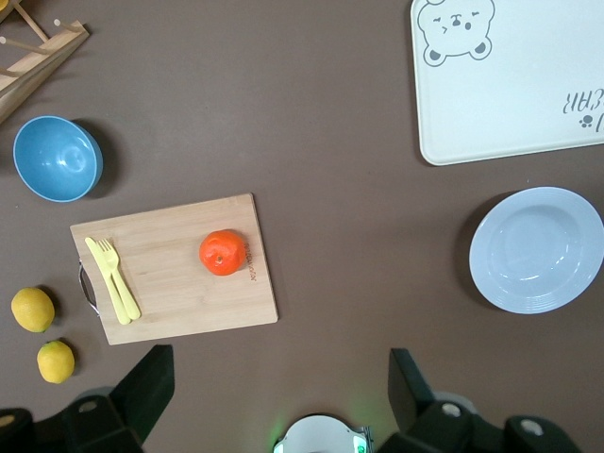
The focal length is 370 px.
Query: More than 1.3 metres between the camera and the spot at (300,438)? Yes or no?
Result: no
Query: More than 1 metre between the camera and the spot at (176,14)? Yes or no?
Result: no
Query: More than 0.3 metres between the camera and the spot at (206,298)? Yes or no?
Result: yes
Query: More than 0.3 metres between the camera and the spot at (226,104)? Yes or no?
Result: yes
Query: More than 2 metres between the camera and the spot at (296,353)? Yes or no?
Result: no
